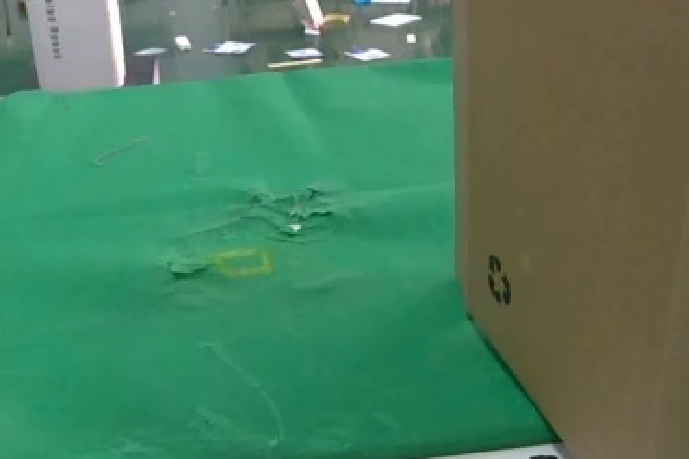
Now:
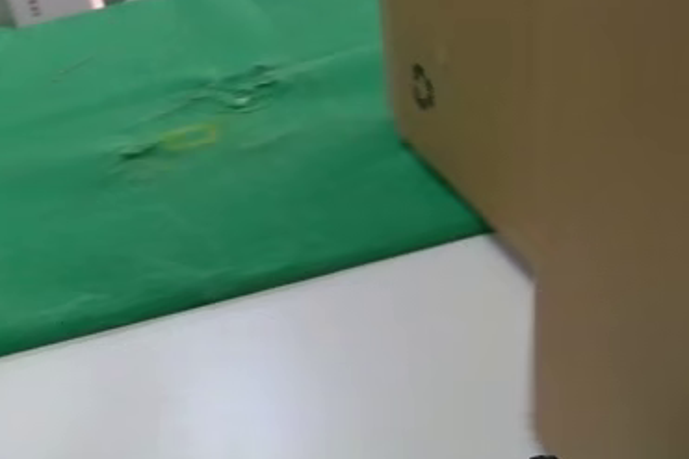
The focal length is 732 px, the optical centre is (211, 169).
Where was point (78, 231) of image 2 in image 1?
[124, 359]
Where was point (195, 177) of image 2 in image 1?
[248, 314]
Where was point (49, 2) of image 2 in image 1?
[72, 48]
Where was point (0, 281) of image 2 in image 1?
[40, 408]
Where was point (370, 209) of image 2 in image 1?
[437, 390]
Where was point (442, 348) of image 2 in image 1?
out of view
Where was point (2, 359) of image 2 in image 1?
out of view
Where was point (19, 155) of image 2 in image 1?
[59, 250]
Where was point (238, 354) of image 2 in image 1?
out of view
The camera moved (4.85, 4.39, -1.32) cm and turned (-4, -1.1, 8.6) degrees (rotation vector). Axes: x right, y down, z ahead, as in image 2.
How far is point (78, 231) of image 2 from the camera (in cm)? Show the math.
Match in image 1: (124, 359)
Lens distortion: small
With the camera's turn undone = (124, 359) rotated by (4, 1.1, -8.6) degrees = (165, 315)
Shift in x = 165 − 78 = 87 px
Pixels from centre = 165 − 211 = -46 px
Depth = (focal length × move right − pixels from centre × move ahead) ÷ shift = (732 × 4.85 − (-46) × (-1.32)) ÷ 87 = (3550.2 − 60.72) ÷ 87 = 3489.48 ÷ 87 = 40.1 cm
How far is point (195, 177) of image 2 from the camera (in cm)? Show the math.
Match in image 1: (248, 314)
Lens distortion: small
With the camera's turn undone = (248, 314) rotated by (4, 1.1, -8.6) degrees = (279, 254)
Shift in x = 279 − 195 = 84 px
Pixels from centre = 279 − 211 = 68 px
Depth = (focal length × move right − pixels from centre × move ahead) ÷ shift = (732 × 4.85 − 68 × (-1.32)) ÷ 84 = (3550.2 − (-89.76)) ÷ 84 = 3639.96 ÷ 84 = 43.3 cm
